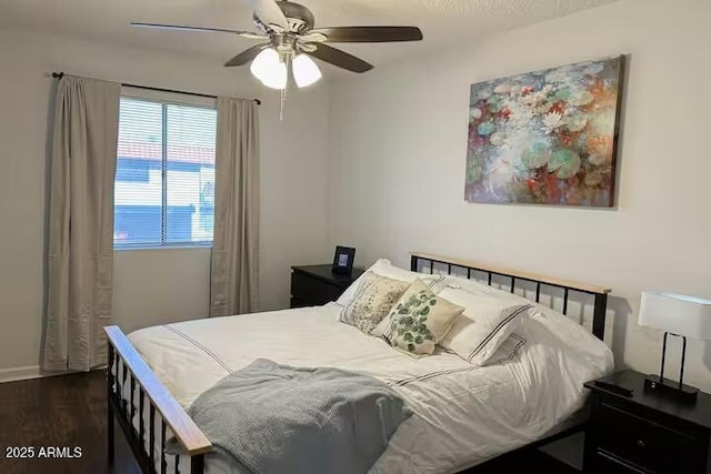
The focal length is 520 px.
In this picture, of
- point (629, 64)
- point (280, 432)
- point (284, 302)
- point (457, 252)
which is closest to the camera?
point (280, 432)

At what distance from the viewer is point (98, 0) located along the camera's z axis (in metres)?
2.93

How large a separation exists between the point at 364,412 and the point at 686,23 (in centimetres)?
228

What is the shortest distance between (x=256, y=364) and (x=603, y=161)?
2024mm

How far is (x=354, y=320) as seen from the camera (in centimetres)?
309

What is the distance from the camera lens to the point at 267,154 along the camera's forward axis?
468 cm

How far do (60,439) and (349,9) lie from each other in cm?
290

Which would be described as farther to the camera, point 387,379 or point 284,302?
point 284,302

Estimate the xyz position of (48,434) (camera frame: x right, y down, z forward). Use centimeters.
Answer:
(-176, 113, 297)

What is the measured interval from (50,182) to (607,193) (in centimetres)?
368

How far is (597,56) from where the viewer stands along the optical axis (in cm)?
277

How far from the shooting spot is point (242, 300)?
453 centimetres

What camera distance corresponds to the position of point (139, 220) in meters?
4.19

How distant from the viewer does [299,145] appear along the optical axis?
4.87 m

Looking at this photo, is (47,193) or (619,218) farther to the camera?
(47,193)

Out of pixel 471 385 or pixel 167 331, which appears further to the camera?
pixel 167 331

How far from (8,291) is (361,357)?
2.81 meters

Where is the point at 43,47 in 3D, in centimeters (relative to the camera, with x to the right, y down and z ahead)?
(-222, -136, 371)

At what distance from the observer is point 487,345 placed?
2.52 metres

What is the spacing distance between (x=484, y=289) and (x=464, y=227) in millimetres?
684

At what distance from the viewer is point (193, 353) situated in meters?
2.44

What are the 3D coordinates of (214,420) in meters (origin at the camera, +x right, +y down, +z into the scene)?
(-0.47, 0.61, 1.74)

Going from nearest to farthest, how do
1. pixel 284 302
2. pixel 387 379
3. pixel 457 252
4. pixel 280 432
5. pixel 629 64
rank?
1. pixel 280 432
2. pixel 387 379
3. pixel 629 64
4. pixel 457 252
5. pixel 284 302
